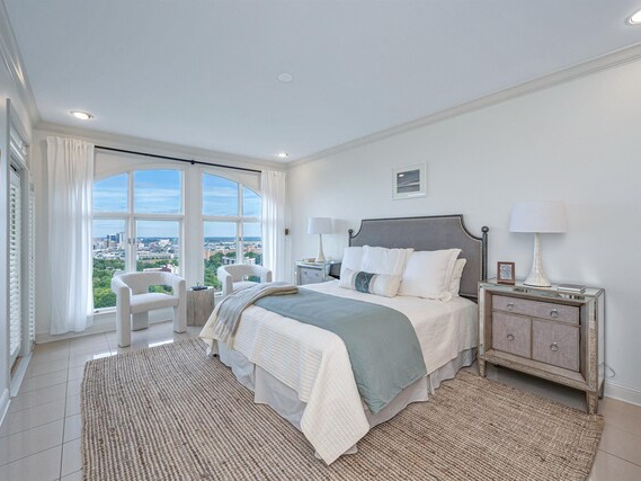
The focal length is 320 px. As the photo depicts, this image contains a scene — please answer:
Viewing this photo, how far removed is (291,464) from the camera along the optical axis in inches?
70.7

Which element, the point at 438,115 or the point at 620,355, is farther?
the point at 438,115

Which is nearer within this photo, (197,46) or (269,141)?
(197,46)

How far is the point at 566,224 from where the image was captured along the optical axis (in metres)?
2.51

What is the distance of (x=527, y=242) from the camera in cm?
285

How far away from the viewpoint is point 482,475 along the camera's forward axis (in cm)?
164

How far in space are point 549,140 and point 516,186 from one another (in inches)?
18.0

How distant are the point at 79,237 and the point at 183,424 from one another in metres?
3.05

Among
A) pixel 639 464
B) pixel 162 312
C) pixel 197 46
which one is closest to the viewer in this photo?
pixel 639 464

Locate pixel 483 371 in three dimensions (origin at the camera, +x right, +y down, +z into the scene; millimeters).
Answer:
(1468, 1171, 2764)

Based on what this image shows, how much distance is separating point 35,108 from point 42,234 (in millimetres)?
1438

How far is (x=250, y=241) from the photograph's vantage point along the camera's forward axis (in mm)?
5757

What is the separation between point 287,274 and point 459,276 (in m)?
3.49

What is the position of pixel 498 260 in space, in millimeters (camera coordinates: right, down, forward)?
(1766, 200, 3044)

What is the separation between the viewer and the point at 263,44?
2286 millimetres

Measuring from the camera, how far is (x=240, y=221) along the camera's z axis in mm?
5616

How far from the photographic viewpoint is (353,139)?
4474mm

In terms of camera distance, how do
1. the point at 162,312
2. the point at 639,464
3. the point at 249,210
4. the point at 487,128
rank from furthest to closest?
the point at 249,210 → the point at 162,312 → the point at 487,128 → the point at 639,464

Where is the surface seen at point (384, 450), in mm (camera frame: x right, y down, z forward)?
(388, 1254, 1876)

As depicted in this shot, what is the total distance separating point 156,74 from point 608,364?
4404mm

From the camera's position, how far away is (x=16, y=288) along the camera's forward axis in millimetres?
3136

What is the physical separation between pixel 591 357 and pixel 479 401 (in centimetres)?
84

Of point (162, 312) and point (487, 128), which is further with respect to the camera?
point (162, 312)
